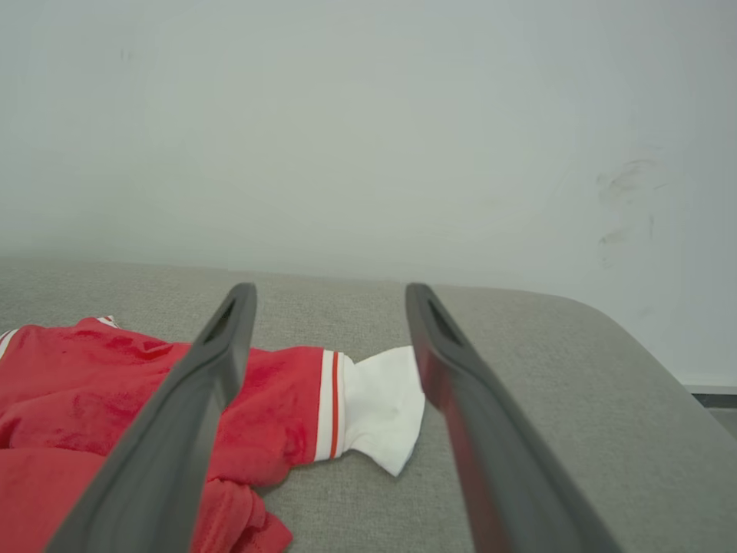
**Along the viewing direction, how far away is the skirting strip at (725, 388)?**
About 31.9in.

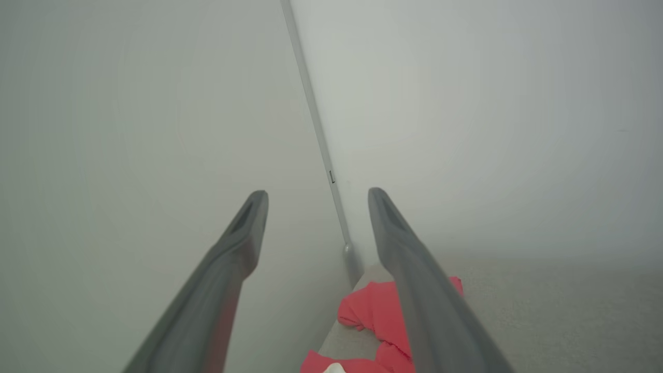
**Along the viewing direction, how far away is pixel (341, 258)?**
About 29.0in.

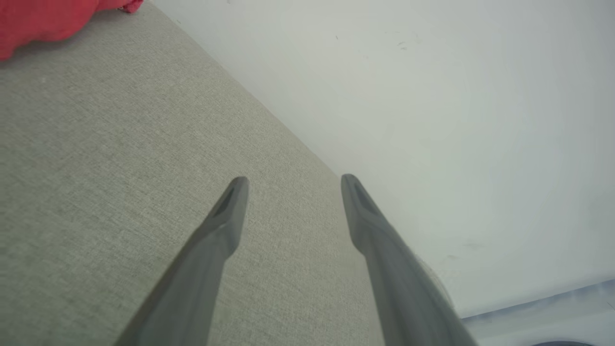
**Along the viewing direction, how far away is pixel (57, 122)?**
About 6.5in.

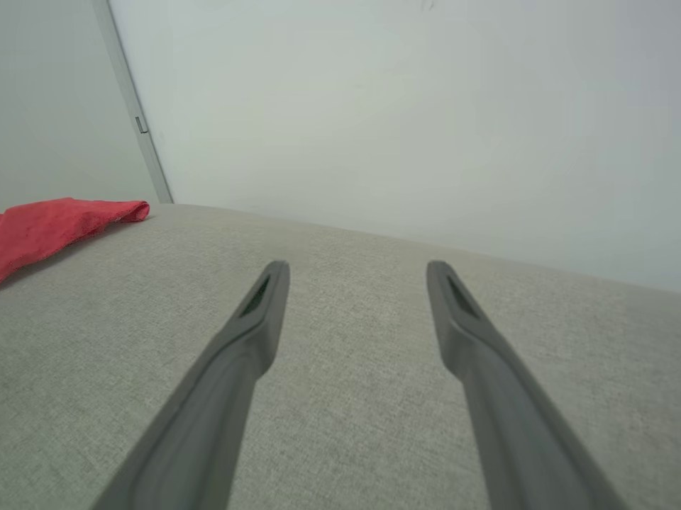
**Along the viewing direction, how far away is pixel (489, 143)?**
About 17.9in.

